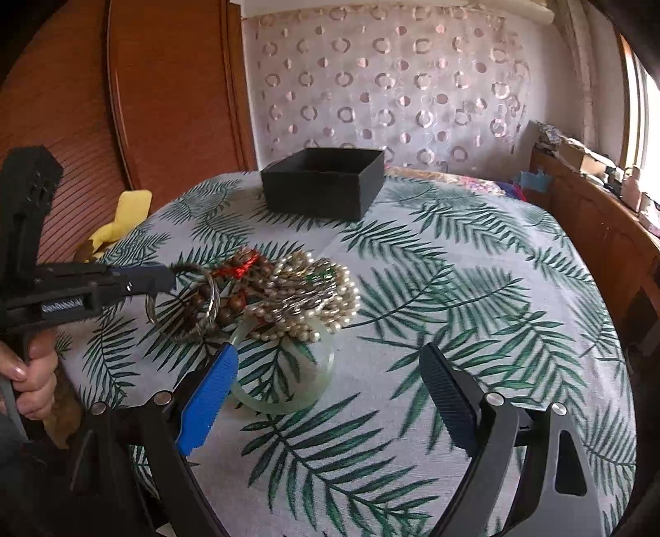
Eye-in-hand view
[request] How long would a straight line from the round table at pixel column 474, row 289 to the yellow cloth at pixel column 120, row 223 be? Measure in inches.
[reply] The direct distance between the round table at pixel column 474, row 289 and the yellow cloth at pixel column 120, row 223 works out to 29.8 in.
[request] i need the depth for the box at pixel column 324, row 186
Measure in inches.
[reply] The box at pixel column 324, row 186 lies at roughly 10.4 in from the camera.
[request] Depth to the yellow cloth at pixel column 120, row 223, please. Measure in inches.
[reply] In camera coordinates, the yellow cloth at pixel column 120, row 223 has a depth of 19.4 in.
